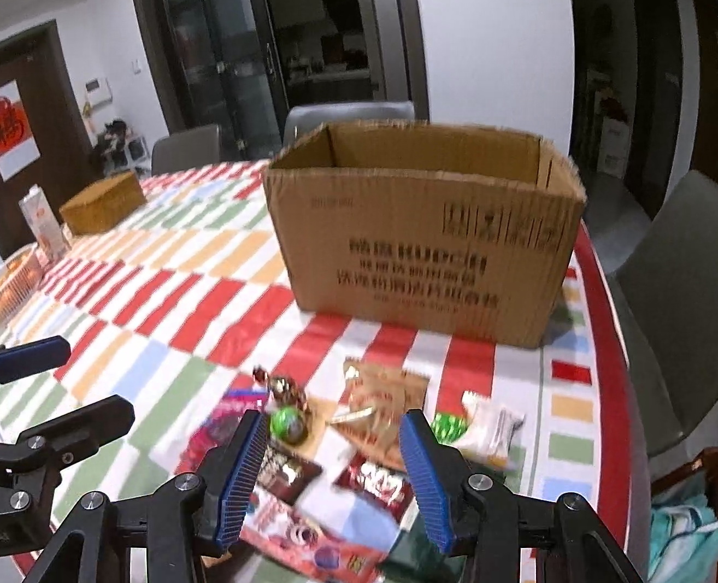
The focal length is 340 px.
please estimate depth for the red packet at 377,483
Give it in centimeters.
about 18.2 cm

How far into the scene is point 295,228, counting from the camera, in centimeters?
about 26.2 cm

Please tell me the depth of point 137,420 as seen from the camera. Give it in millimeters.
about 246 mm

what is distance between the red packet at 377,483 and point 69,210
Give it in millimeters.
about 955 mm

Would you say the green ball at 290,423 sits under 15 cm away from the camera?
no

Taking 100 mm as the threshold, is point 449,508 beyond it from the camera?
no

